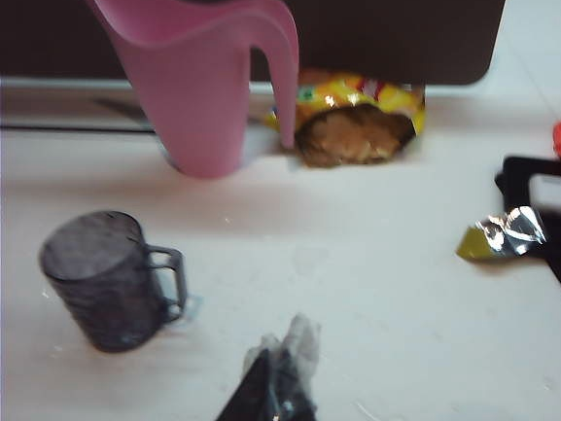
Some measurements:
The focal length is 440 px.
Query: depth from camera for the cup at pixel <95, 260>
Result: The camera is 34.8 cm from the cup at pixel <95, 260>.
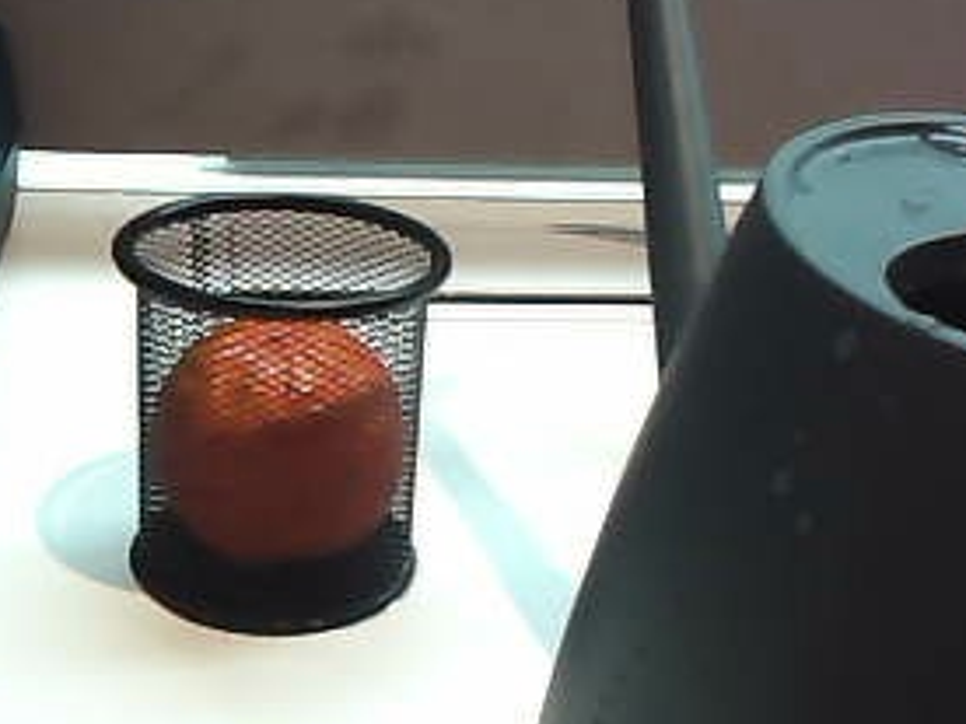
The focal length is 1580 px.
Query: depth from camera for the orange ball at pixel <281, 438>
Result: The camera is 41.3 cm from the orange ball at pixel <281, 438>.
